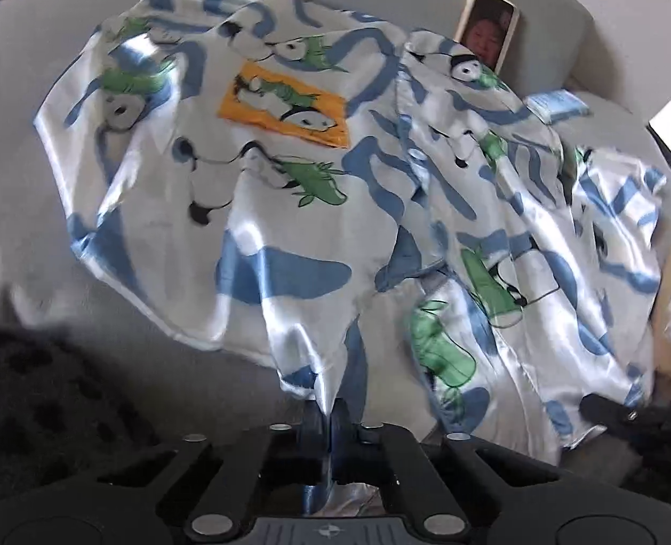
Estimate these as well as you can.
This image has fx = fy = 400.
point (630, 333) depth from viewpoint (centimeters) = 29.9
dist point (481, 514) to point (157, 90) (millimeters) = 278
